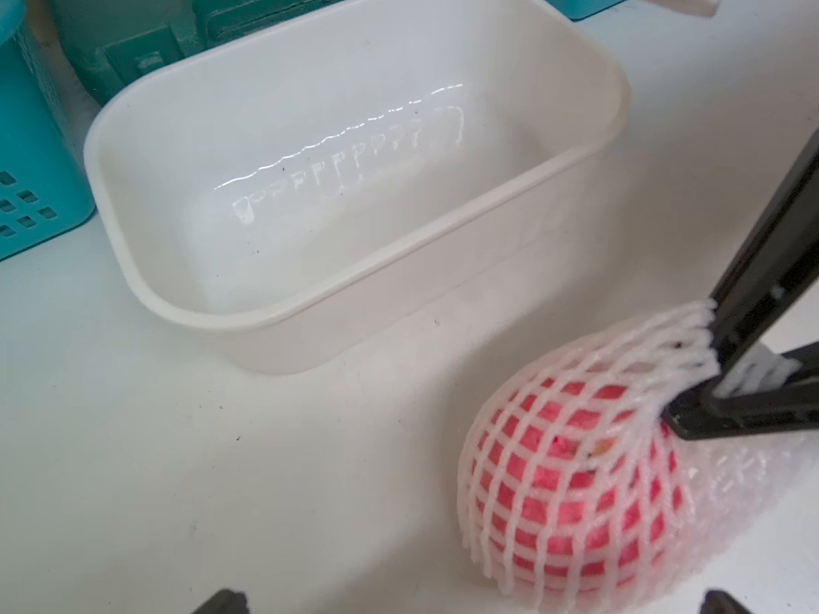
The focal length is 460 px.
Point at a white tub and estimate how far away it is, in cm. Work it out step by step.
Pixel: (358, 296)
Endpoints: (121, 272), (600, 48)
Apparent size = sqrt((600 - 121)**2 + (272 - 48)**2) = 529 px
Real size ~ 23.9 cm
Depth = focal length * real size / apparent size = 460 * 23.9 / 529 = 20.8 cm
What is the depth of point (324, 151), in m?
0.287
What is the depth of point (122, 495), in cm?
20.0
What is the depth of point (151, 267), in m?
0.189
